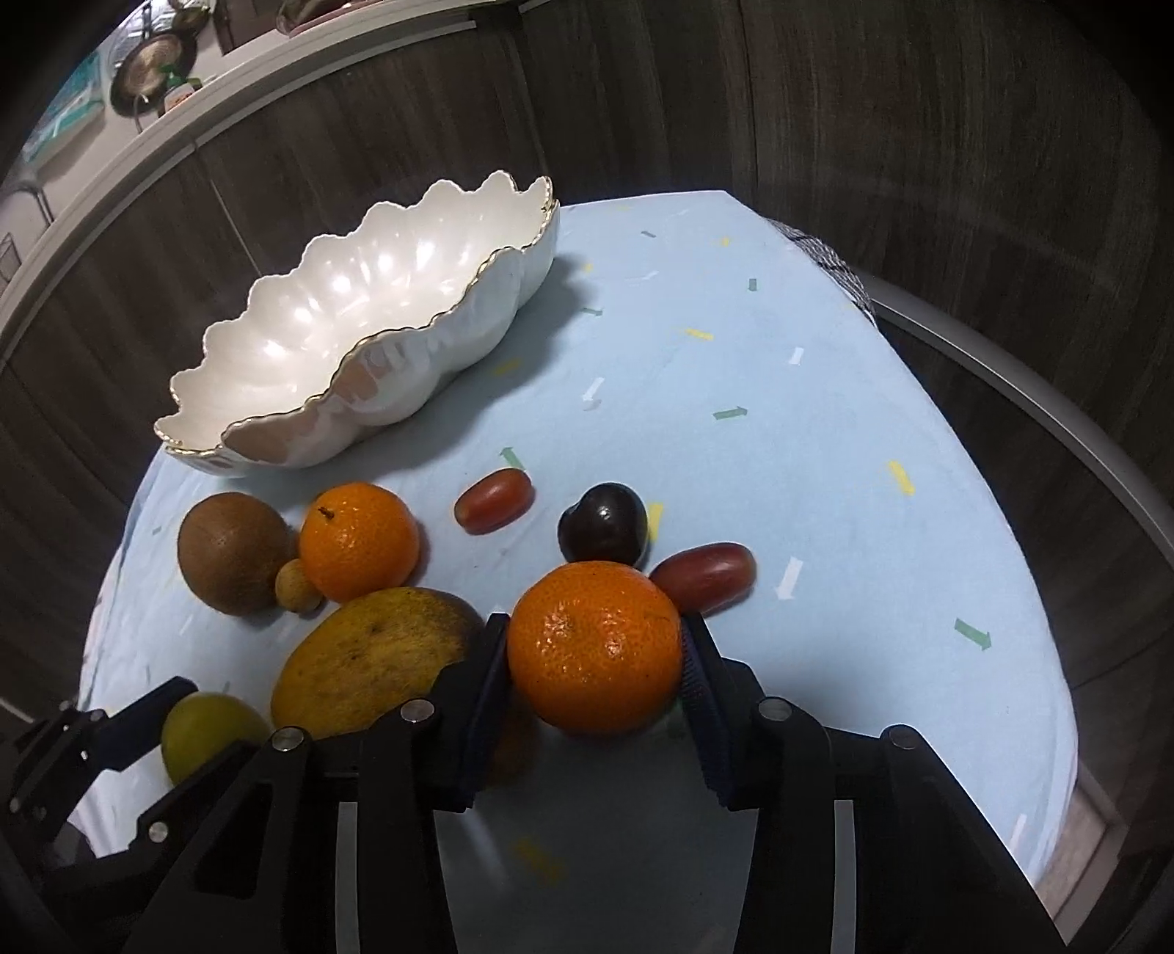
Given the light blue cloth near (613,849), is the white scalloped bowl near (352,312) left or right of it in the image?
=> Left
quick one: in the image, would the light blue cloth near (613,849) go down or up to get to the white scalloped bowl near (352,312)?
=> Up
Relative to the orange near (593,643), is the white scalloped bowl near (352,312) on the left or the right in the image?
=> Left
The direction from the light blue cloth near (613,849) to the orange near (593,643) in the image: down or up?
=> Up
